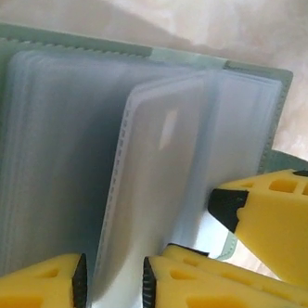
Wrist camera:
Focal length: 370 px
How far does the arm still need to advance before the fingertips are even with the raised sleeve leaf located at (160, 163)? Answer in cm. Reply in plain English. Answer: Around 3.0 cm forward.
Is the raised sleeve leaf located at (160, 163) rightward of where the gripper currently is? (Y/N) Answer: Y
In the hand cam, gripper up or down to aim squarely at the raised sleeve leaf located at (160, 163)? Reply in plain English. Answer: Shift up.
